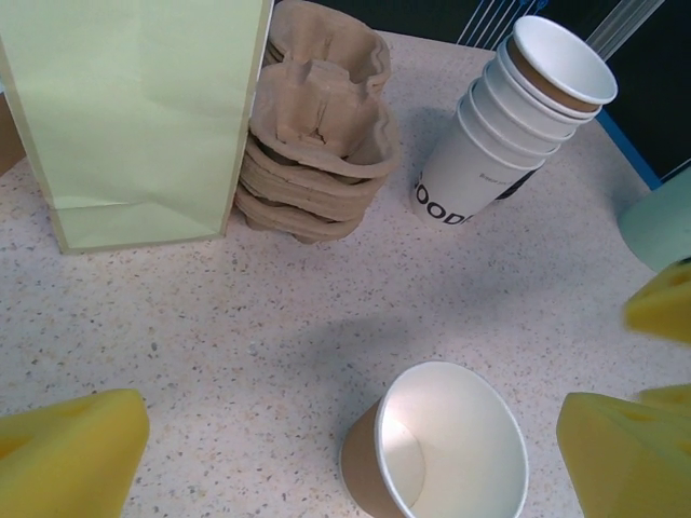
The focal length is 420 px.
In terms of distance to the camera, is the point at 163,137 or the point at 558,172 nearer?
the point at 163,137

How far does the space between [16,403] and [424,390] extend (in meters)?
0.233

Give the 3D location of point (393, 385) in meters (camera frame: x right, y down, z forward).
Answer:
(0.025, 0.066, 0.218)

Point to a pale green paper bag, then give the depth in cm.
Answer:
[131,108], 20.4 cm

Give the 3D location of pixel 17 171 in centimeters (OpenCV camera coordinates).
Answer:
(-23.6, -6.3, 29.9)

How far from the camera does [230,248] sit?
0.329 metres

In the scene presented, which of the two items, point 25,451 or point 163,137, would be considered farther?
point 163,137

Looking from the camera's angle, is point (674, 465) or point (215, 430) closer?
point (674, 465)

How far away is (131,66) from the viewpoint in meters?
0.187

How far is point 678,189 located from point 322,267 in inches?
17.38

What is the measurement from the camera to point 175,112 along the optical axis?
0.215 metres

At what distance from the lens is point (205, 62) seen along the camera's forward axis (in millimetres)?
197

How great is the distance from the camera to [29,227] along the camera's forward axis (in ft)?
0.926

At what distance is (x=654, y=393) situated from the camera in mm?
155

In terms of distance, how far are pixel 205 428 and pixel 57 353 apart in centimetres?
10.0

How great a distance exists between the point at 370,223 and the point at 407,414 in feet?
0.577

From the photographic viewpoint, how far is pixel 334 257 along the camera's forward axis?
0.360 m

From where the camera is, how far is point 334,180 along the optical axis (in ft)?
0.885
